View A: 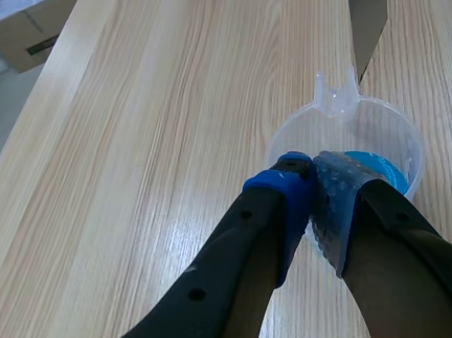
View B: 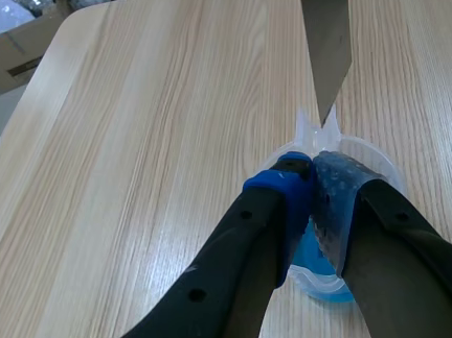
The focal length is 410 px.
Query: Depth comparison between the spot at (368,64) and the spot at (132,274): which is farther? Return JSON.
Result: {"value": "spot at (368,64)"}
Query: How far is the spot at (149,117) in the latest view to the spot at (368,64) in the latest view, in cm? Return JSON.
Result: {"value_cm": 24.1}
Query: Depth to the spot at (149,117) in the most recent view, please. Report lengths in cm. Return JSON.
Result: {"value_cm": 46.6}
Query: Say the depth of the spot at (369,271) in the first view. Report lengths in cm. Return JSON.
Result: {"value_cm": 9.0}
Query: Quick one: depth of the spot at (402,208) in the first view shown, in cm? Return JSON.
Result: {"value_cm": 8.6}
